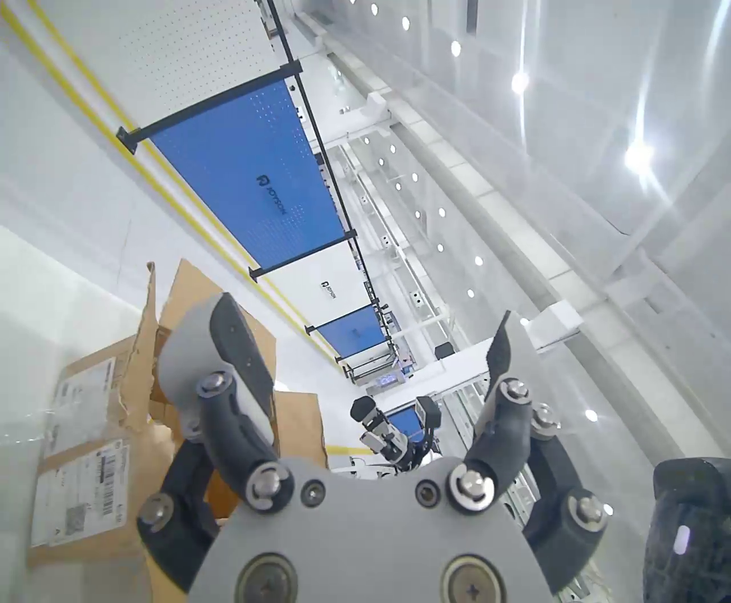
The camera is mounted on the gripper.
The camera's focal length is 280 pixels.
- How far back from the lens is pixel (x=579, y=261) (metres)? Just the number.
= 6.510
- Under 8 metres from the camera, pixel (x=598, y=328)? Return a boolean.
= True
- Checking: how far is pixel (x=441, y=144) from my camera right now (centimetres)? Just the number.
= 792.2
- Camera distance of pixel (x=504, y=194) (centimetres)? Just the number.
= 751.8
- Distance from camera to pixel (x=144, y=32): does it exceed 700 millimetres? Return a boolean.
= True
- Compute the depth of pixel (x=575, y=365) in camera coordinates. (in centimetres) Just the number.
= 679.0
